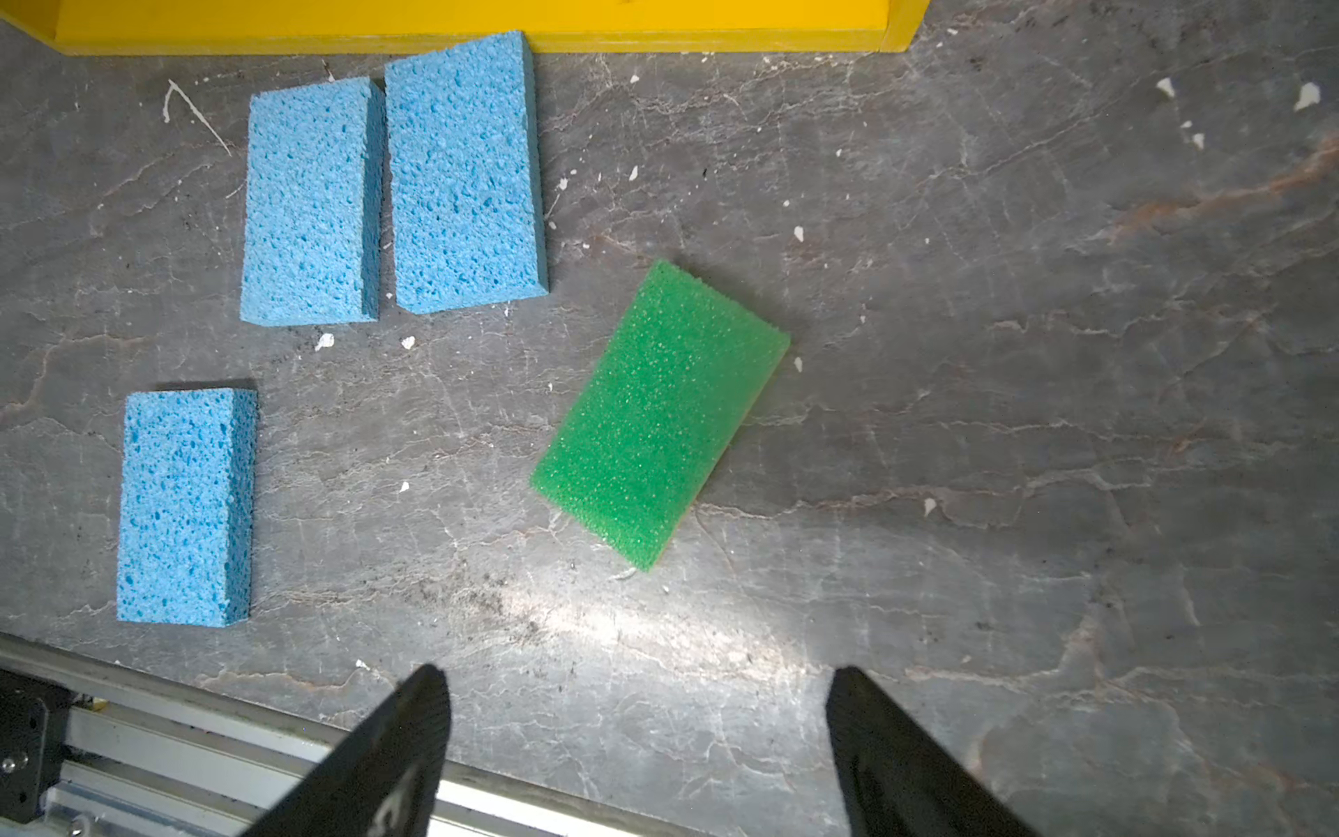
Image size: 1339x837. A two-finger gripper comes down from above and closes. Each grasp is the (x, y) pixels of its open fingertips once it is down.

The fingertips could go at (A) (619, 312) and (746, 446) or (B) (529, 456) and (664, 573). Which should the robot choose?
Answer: A

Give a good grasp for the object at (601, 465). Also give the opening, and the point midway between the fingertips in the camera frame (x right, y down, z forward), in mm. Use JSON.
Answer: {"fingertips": [[583, 363], [741, 471]], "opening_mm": 89, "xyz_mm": [9, -2, 221]}

